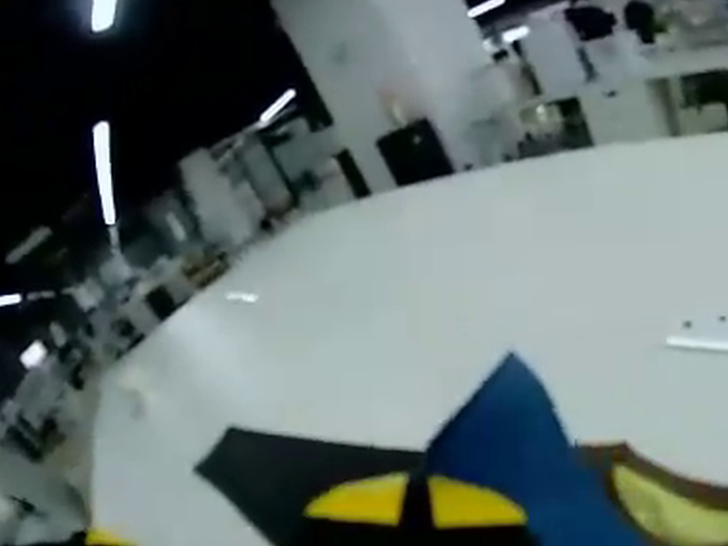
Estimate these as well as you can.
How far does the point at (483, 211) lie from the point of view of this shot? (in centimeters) 75.7 cm
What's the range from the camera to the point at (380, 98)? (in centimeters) 272.5 cm
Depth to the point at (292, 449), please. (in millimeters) 400 mm
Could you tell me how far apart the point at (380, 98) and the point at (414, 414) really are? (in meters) 2.749 m
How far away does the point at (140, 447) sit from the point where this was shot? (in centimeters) 58.5 cm
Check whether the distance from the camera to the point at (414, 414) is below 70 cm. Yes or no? yes
